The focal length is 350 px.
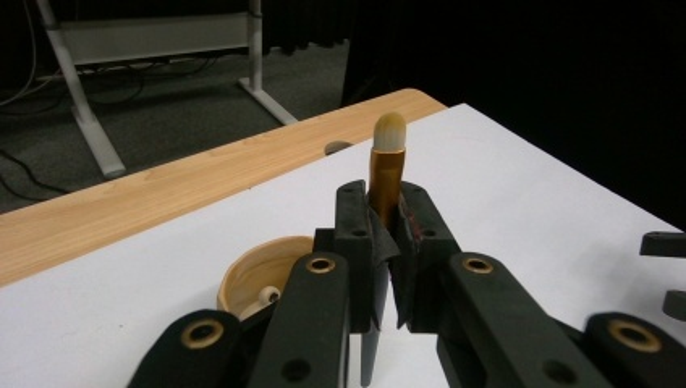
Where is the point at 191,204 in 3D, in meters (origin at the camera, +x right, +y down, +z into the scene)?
(-0.153, 0.010, 0.353)

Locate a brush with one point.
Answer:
(387, 152)

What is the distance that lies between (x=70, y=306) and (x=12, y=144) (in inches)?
57.86

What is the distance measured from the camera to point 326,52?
90.57 inches

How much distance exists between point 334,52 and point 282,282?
231.1cm

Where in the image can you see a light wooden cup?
[258,280]

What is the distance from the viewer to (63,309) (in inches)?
9.57

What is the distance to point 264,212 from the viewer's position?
13.24 inches

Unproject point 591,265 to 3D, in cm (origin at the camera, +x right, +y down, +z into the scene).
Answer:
(25.3, 7.3, 35.6)

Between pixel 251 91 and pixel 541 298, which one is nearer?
pixel 541 298

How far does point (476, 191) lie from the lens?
0.412 metres

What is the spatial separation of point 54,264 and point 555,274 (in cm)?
44.7

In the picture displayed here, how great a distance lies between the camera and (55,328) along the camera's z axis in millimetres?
234

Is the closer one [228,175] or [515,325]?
[515,325]

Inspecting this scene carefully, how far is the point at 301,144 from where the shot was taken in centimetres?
45.4

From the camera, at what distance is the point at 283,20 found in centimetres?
202.6

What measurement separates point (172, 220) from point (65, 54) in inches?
51.03

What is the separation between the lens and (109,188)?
350mm

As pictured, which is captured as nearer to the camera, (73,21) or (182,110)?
(73,21)
